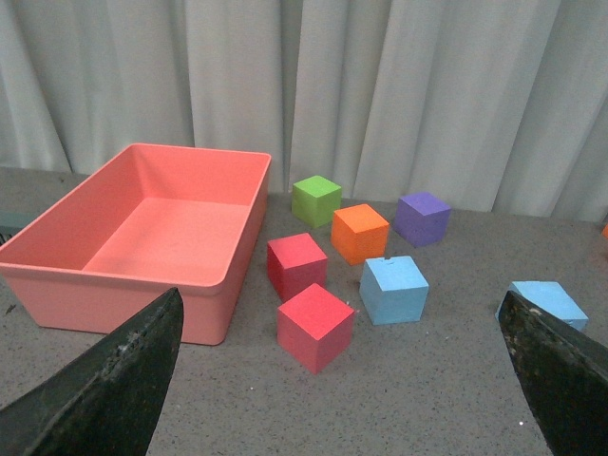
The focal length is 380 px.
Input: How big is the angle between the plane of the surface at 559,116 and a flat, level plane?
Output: 90°
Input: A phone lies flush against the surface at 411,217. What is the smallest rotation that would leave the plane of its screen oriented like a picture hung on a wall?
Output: 2°
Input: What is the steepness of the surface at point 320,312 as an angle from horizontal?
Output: 1°
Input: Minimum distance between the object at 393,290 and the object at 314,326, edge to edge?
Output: 4.8 cm
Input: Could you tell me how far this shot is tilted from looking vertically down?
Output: 57°
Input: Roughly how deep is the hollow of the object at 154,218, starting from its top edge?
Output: 9.9 cm
